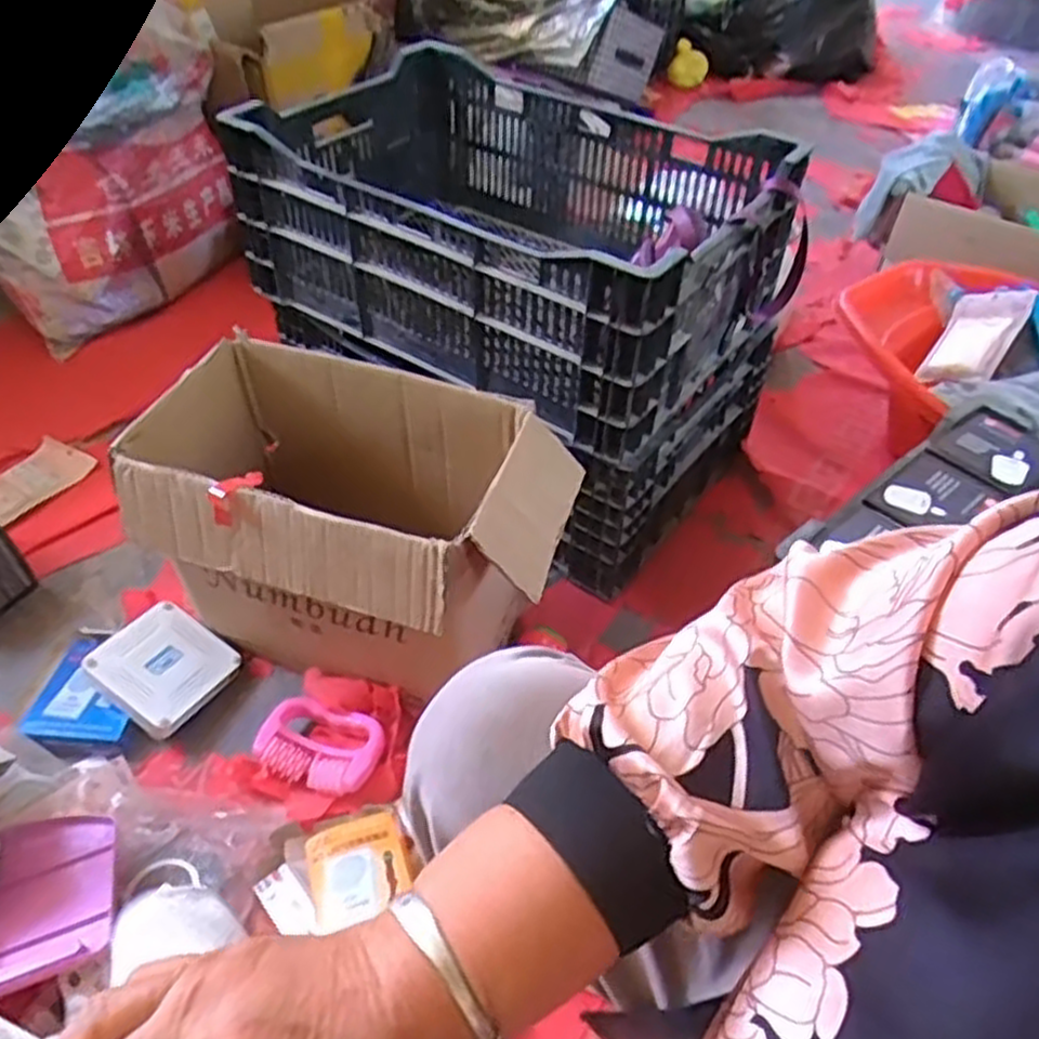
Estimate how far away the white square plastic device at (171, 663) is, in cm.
93.1
